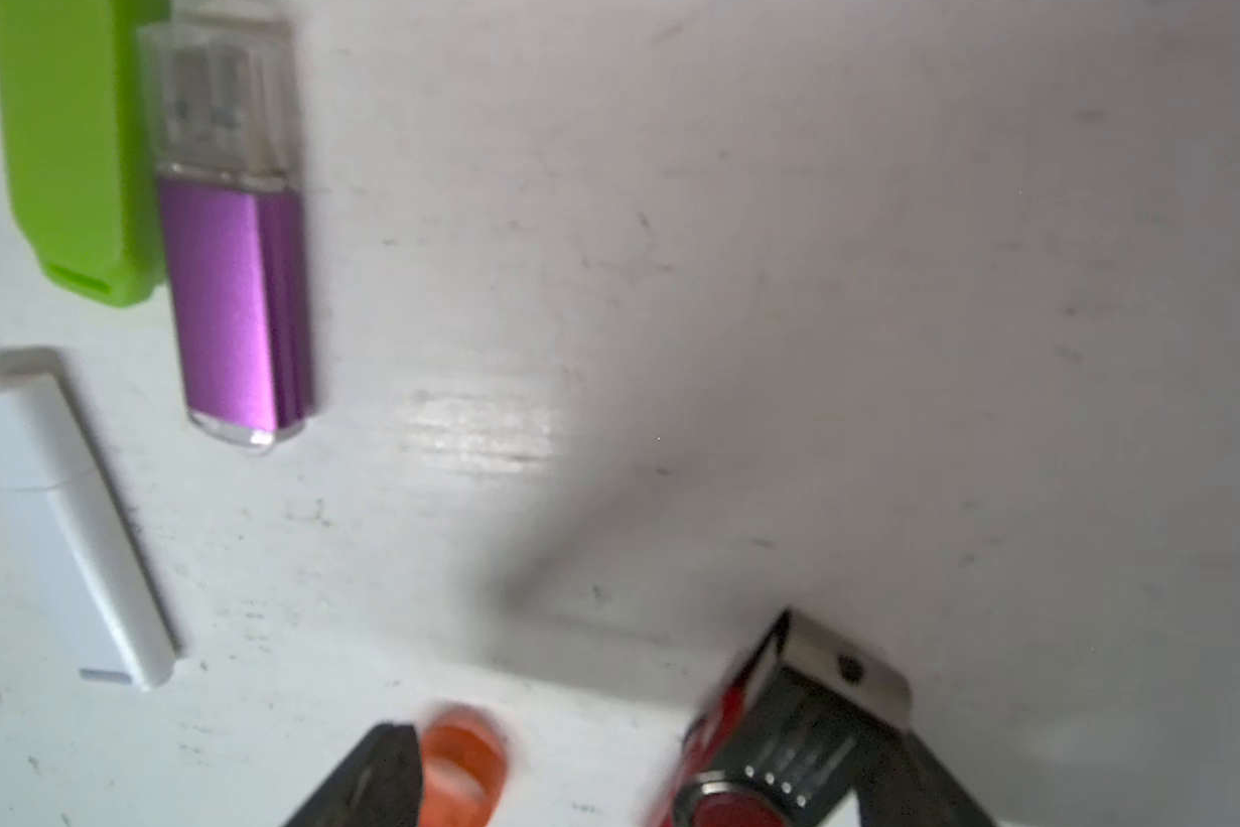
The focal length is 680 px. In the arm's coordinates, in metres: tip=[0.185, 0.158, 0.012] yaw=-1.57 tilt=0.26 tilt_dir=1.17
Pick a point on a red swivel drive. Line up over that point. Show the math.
Red swivel drive: pixel (740, 803)
Spot straight below the gripper: (635, 717)
Offset right in the picture ~ 0.017 m
Offset up in the picture ~ 0.003 m
Picture right, in the arm's axes = (cos(yaw), sin(yaw)) = (cos(-1.57), sin(-1.57)) = (0.001, -1.000)
Picture up, in the arm's axes = (-sin(yaw), cos(yaw)) = (1.000, 0.001)
Move = offset right * picture right + offset up * picture up = 0.017 * (0.001, -1.000) + 0.003 * (1.000, 0.001) = (0.003, -0.017) m
New position = tip + move = (0.185, 0.158) + (0.003, -0.017) = (0.188, 0.141) m
Length of the move = sqrt(0.003**2 + (-0.017)**2) = 0.017 m
Lined up already (within 0.02 m)? 0.017 < 0.02, so yes
